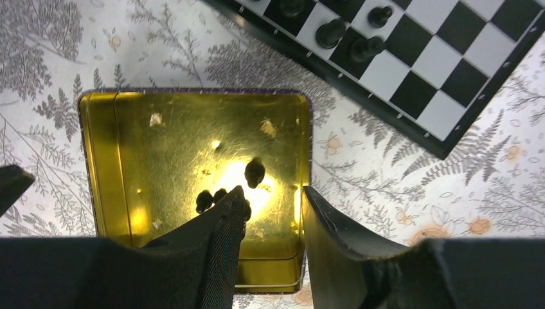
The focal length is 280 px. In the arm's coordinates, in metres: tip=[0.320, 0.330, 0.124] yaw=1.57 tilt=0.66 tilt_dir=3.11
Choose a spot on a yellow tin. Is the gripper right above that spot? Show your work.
Yellow tin: at (160, 148)
Going straight down, the gripper lands at: (272, 151)
Gap right in the image: about -0.103 m
Gap up in the image: about 0.005 m
Image right, in the arm's axes = (cos(yaw), sin(yaw)) = (cos(1.57), sin(1.57)) = (0.001, 1.000)
Image up, in the arm's axes = (-sin(yaw), cos(yaw)) = (-1.000, 0.001)
Move = gap right * image right + gap up * image up = -0.103 * (0.001, 1.000) + 0.005 * (-1.000, 0.001) = (-0.005, -0.103) m
Target = tip + move = (0.320, 0.330) + (-0.005, -0.103) = (0.315, 0.227) m
Length of the move = sqrt((-0.005)^2 + (-0.103)^2) = 0.103 m
Lined up (within 0.02 m)? 0.103 >= 0.02, so no
